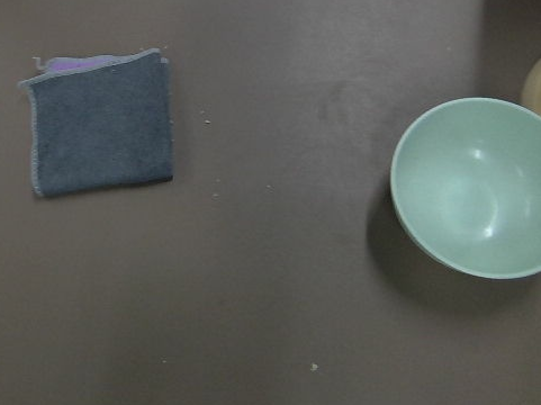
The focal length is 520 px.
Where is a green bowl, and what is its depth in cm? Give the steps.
Position in the image: (486, 174)
Edges: (485, 98), (485, 276)
Span in pixels = 276 - 98 = 178 px
Physical span ≈ 13.1 cm
Depth = focal length * physical span / span in pixels = 520 * 13.1 / 178 = 38.3 cm
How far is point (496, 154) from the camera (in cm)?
40.9
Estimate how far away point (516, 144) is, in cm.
39.7
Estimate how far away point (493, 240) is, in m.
0.397
